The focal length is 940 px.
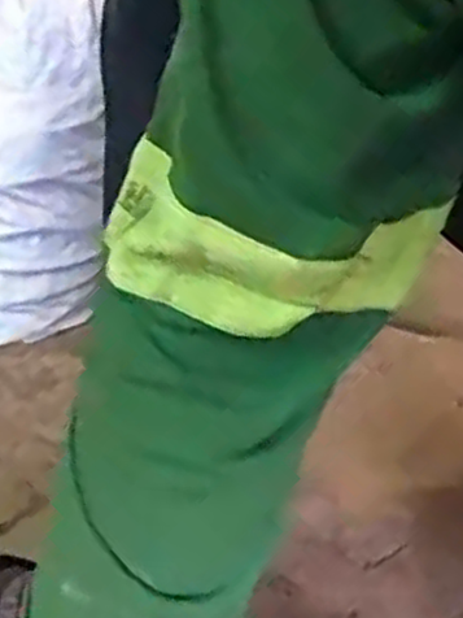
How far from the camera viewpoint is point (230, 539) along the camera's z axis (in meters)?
0.36

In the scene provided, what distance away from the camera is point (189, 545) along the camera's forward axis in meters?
0.35

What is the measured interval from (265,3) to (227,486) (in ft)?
0.57

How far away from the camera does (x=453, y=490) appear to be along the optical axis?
2.491 ft

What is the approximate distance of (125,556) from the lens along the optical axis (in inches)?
13.90

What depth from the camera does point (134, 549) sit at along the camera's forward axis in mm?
353

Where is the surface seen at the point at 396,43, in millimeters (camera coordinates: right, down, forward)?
(46, -75, 269)

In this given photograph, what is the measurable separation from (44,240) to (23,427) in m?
0.19

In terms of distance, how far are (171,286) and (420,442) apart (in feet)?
1.74

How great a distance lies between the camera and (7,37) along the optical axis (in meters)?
0.80

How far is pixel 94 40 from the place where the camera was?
2.735 ft

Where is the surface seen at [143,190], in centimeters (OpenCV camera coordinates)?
(-3.2, -4.3, 33.4)

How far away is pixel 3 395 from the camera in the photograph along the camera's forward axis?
0.82 metres

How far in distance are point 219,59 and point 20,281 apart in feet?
2.11

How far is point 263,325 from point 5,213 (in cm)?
57.2

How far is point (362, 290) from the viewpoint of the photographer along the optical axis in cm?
33.8

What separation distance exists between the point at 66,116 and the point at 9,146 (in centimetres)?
5.8

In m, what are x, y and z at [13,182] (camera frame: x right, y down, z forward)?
(-0.197, -0.114, 0.833)
